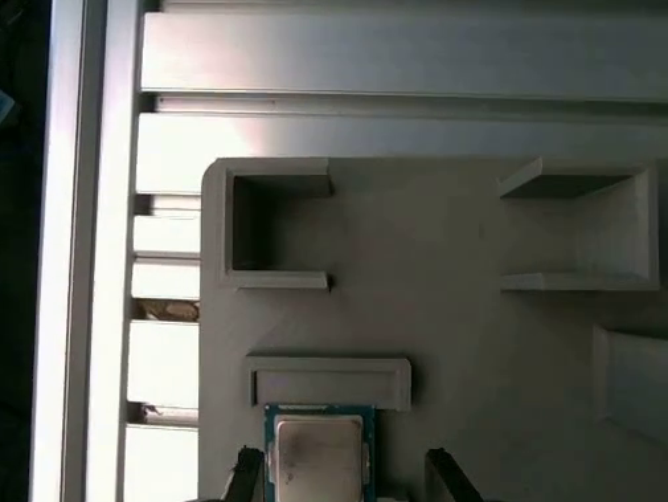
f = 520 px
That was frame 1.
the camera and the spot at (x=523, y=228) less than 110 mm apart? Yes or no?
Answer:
No
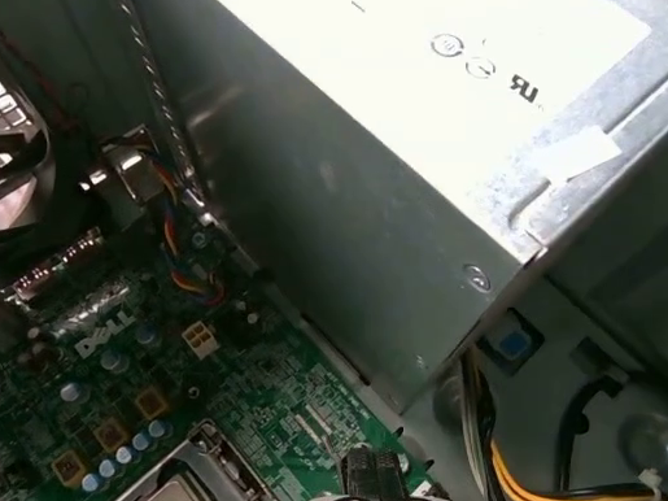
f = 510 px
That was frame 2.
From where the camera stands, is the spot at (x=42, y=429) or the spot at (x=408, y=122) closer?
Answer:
spot at (x=408, y=122)
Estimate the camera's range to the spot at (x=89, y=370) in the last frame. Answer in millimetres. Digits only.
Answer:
213
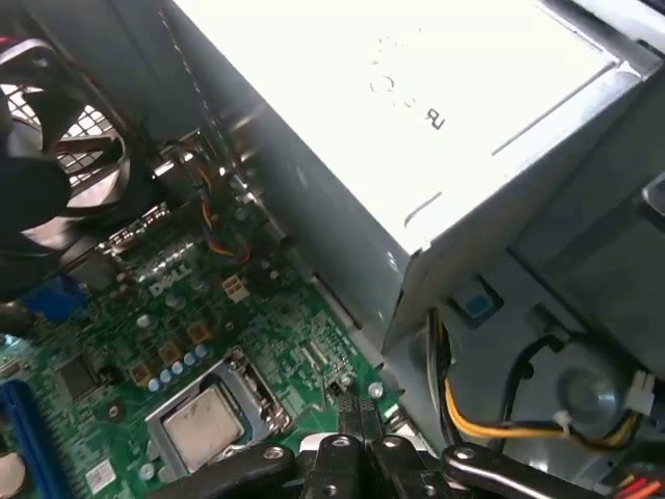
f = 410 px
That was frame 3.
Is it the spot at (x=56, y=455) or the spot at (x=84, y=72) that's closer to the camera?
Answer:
spot at (x=84, y=72)
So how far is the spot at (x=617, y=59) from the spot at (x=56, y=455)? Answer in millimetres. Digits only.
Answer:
287
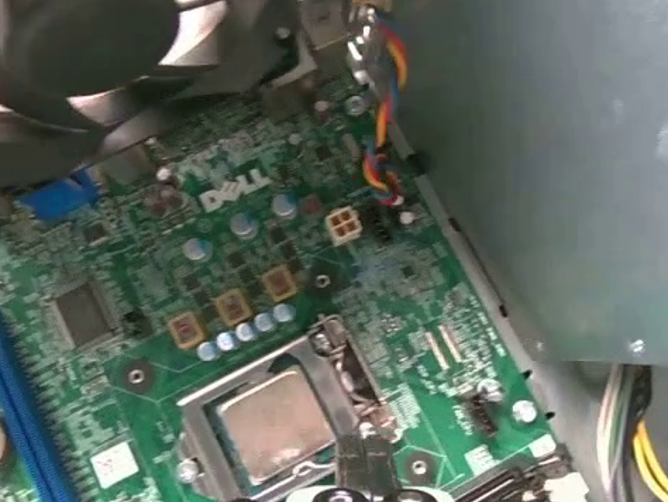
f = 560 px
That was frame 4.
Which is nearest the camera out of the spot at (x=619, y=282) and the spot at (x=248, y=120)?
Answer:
spot at (x=619, y=282)
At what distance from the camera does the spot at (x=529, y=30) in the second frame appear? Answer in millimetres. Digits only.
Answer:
104
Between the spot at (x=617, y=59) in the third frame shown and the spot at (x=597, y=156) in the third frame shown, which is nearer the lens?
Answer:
spot at (x=617, y=59) in the third frame shown
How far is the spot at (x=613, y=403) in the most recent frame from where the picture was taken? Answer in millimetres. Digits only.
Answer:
197
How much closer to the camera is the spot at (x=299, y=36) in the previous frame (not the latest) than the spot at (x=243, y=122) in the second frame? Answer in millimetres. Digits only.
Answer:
28
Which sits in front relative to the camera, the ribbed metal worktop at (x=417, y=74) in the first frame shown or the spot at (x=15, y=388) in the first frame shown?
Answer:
ribbed metal worktop at (x=417, y=74) in the first frame shown
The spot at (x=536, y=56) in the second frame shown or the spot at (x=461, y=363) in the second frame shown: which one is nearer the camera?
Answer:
spot at (x=536, y=56) in the second frame shown
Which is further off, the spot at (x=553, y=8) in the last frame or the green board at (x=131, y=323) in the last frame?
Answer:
green board at (x=131, y=323) in the last frame
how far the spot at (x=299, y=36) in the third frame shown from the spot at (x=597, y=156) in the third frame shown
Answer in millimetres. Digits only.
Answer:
119
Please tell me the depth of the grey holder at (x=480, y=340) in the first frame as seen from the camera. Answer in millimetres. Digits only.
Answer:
188
